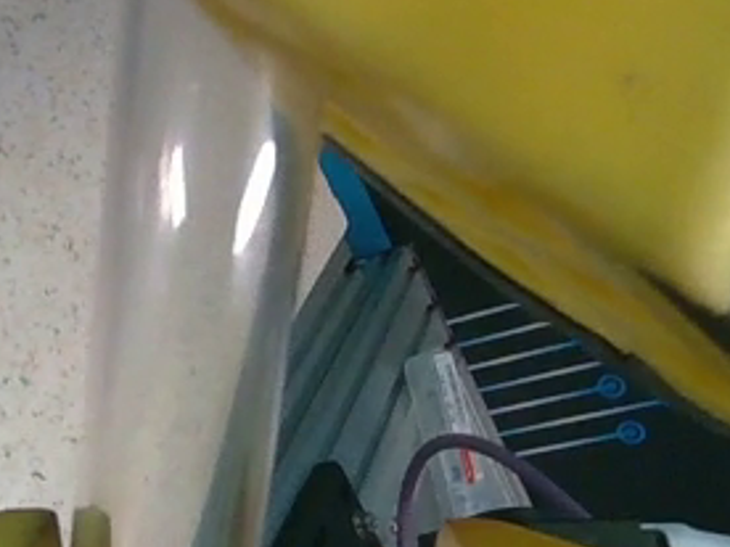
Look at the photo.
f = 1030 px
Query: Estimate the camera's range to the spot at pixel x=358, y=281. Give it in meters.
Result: 0.610
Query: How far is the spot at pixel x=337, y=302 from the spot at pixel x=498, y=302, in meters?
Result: 0.150
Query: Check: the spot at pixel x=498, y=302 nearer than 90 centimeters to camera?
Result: Yep
